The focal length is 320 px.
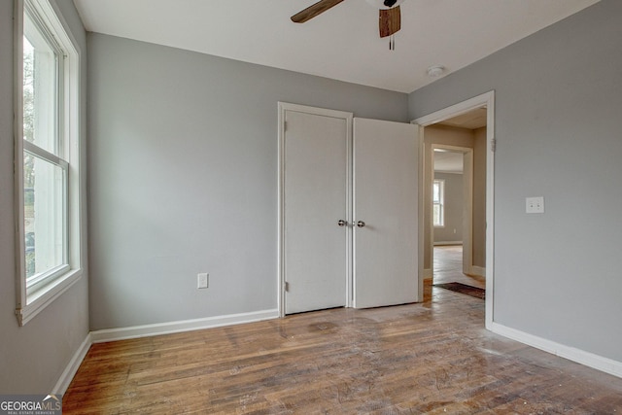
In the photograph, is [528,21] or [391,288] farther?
[391,288]

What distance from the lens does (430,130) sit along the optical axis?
5.07m

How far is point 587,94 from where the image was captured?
2189 mm

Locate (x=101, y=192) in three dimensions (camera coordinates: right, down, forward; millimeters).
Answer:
(-1647, -115, 2545)

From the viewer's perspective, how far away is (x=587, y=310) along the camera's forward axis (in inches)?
85.8

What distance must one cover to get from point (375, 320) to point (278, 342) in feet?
3.31

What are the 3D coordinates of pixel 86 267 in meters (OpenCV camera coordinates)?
(-1.70, 0.46, 2.46)

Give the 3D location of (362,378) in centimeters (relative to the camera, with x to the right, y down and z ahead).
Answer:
(32, 105, 199)

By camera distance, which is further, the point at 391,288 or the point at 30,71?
the point at 391,288

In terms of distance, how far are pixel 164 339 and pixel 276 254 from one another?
116 cm

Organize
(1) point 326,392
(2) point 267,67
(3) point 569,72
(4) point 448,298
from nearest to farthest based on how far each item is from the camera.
1. (1) point 326,392
2. (3) point 569,72
3. (2) point 267,67
4. (4) point 448,298

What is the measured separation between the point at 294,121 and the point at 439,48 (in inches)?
55.6

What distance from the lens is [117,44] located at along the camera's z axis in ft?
8.48

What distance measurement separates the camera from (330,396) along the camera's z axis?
181cm

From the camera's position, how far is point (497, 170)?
9.07 ft

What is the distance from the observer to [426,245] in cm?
500

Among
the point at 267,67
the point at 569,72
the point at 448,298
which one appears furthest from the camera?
the point at 448,298

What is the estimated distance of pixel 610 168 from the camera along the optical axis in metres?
2.07

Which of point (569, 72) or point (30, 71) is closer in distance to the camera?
point (30, 71)

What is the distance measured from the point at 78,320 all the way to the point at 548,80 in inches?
149

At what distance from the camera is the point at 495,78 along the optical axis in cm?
279

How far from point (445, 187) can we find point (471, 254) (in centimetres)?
545

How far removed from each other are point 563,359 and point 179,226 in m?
3.07
